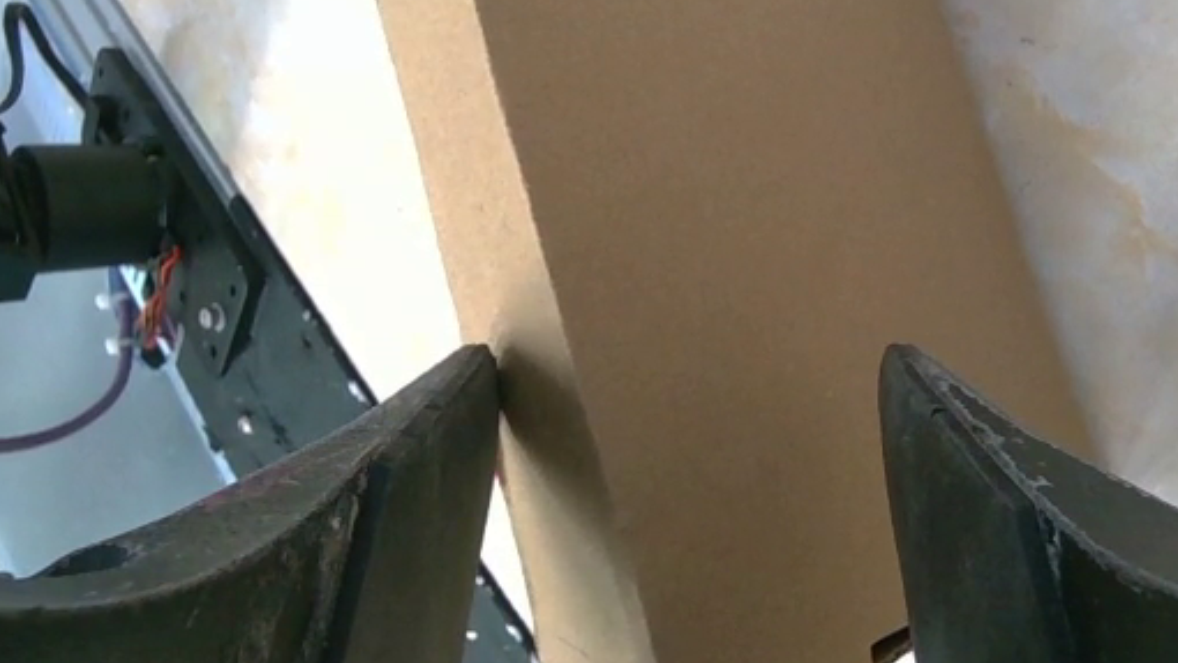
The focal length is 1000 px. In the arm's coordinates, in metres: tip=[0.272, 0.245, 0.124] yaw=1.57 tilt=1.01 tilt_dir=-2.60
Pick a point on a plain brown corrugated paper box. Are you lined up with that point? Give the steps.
Plain brown corrugated paper box: pixel (719, 204)
Going straight down, the gripper lands at: (690, 366)
Error right in the image: about -0.004 m
Error up in the image: about 0.023 m
Image right, in the arm's axes = (cos(yaw), sin(yaw)) = (cos(1.57), sin(1.57)) = (0.001, 1.000)
Image up, in the arm's axes = (-sin(yaw), cos(yaw)) = (-1.000, 0.001)
Move = error right * image right + error up * image up = -0.004 * (0.001, 1.000) + 0.023 * (-1.000, 0.001) = (-0.023, -0.004) m
Target = tip + move = (0.272, 0.245) + (-0.023, -0.004) = (0.249, 0.241) m
Distance to move = sqrt((-0.023)^2 + (-0.004)^2) = 0.023 m
Lined up (within 0.02 m)? 0.023 >= 0.02, so no
